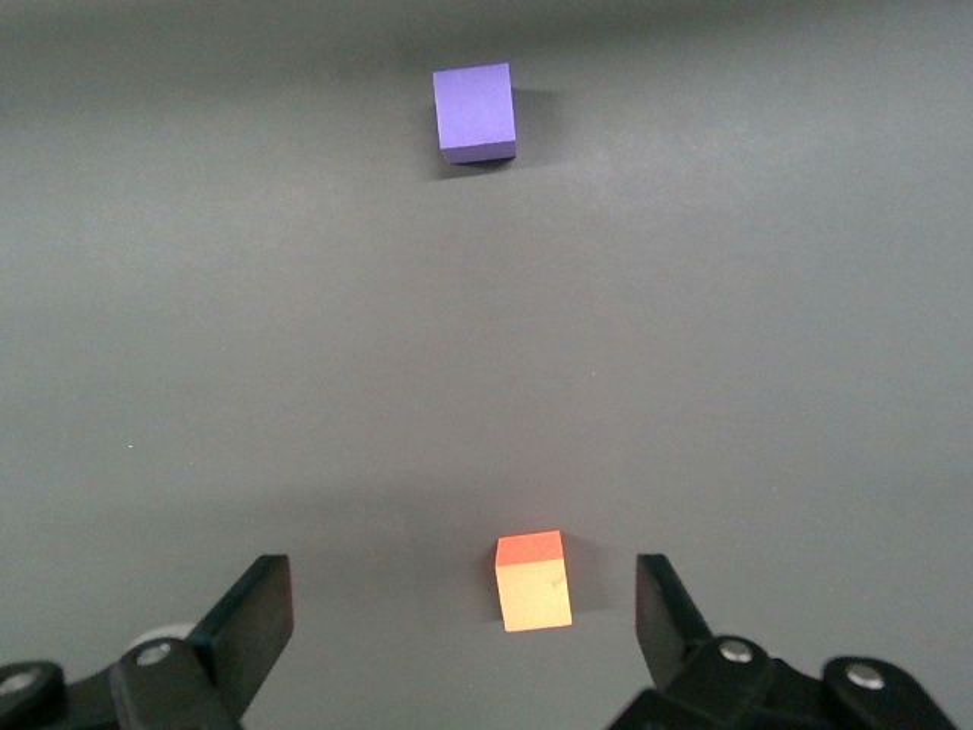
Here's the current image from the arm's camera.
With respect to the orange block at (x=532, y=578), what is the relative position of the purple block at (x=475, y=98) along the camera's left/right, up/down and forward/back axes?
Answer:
left: 0.049 m, up: 0.400 m and back: 0.049 m
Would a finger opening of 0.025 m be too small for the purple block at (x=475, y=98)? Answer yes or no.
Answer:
yes
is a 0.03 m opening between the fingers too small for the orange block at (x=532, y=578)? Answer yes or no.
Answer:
yes
